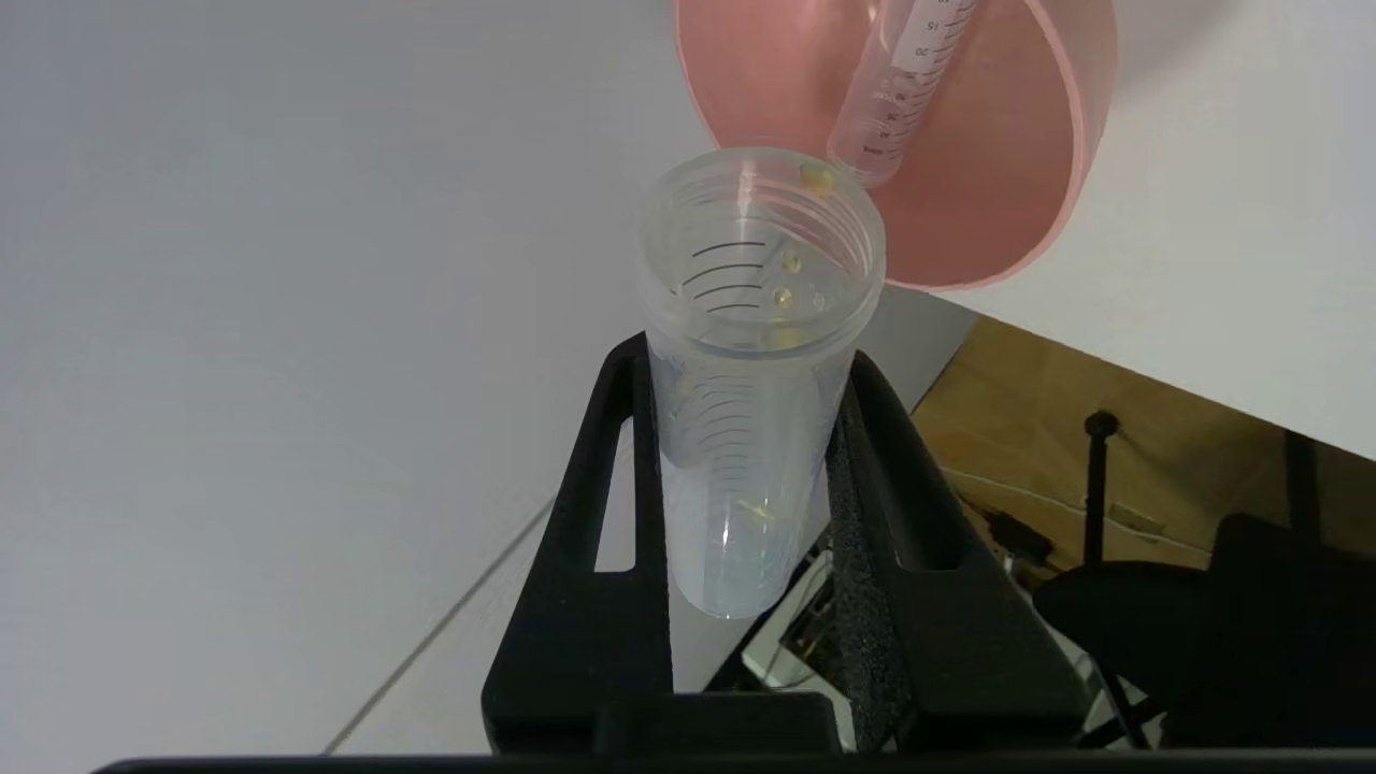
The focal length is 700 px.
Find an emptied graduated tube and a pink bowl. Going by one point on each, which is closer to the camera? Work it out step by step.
Emptied graduated tube: at (909, 46), depth: about 23.1 cm
Pink bowl: at (976, 200), depth: about 26.1 cm
Comparison: 23.1 < 26.1
Closer: emptied graduated tube
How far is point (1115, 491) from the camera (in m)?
1.83
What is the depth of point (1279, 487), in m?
1.43
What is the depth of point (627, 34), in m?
0.32
